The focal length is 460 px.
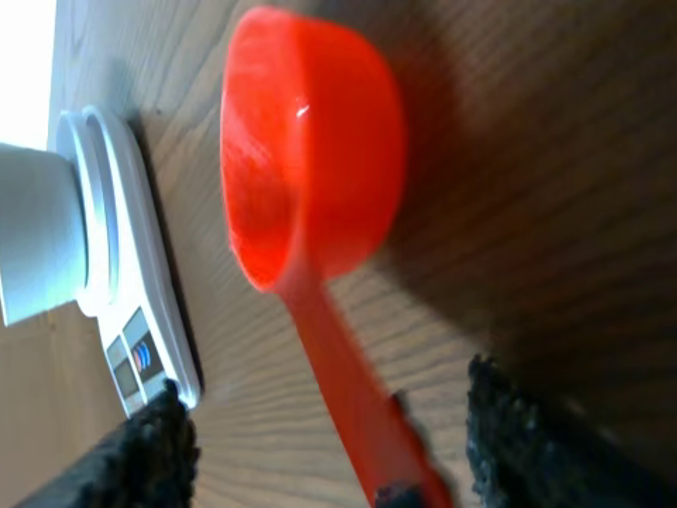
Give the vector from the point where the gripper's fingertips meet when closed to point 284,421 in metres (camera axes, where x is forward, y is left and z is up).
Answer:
(0.086, 0.016, -0.032)

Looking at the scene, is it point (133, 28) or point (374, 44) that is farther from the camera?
point (133, 28)

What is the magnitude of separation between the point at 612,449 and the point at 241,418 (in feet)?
0.542

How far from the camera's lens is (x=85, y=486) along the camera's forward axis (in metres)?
0.061

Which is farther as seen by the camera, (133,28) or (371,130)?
(133,28)

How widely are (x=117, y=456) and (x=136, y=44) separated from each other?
27.8 centimetres

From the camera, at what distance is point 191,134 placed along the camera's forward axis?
22.2 cm

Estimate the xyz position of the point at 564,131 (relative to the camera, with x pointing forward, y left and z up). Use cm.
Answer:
(8.6, -4.1, 2.2)

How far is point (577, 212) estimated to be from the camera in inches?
3.37

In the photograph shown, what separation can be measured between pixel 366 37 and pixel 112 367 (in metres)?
0.327

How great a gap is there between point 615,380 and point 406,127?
0.070 m

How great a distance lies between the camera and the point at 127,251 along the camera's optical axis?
26.0cm

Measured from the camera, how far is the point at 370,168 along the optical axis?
0.102 m

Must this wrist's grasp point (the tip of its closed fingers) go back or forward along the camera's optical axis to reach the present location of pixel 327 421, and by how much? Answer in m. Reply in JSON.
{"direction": "forward", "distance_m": 0.062}

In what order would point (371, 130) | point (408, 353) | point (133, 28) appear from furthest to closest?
point (133, 28)
point (408, 353)
point (371, 130)

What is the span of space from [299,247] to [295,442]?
109 mm

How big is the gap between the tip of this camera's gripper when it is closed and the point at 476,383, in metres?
0.037

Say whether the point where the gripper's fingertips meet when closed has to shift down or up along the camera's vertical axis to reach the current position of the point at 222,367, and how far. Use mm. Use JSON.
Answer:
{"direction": "down", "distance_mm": 22}

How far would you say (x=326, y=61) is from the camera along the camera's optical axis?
0.095m

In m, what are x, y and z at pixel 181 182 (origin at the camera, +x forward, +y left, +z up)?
(0.240, 0.084, 0.038)

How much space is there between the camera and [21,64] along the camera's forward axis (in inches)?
21.77

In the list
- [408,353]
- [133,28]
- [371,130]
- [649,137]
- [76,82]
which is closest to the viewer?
[649,137]

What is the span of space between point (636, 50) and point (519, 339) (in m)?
0.056

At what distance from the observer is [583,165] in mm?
84

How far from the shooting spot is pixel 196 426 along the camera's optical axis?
0.264m

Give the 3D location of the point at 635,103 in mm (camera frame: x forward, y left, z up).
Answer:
(77, -48, 25)

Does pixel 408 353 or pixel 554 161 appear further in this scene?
pixel 408 353
